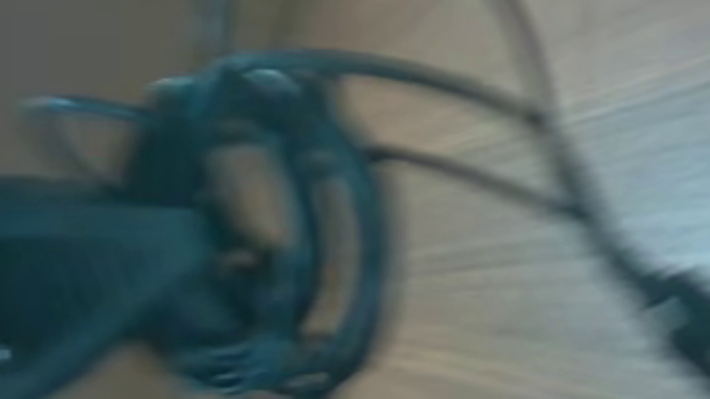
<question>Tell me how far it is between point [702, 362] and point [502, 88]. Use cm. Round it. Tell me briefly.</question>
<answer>Roughly 23 cm in a straight line.</answer>
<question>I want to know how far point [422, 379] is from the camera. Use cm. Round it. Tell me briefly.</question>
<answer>Close to 45 cm.</answer>
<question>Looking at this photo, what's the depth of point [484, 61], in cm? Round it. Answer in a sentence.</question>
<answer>That's 48 cm.</answer>
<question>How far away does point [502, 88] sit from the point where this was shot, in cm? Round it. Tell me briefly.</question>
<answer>Estimated at 45 cm.</answer>
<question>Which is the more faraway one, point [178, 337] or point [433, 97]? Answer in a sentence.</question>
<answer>It's point [433, 97].</answer>
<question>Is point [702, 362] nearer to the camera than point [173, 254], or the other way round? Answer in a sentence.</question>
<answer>It's point [173, 254].</answer>
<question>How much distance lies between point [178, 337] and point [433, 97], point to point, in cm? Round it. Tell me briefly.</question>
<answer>37 cm</answer>
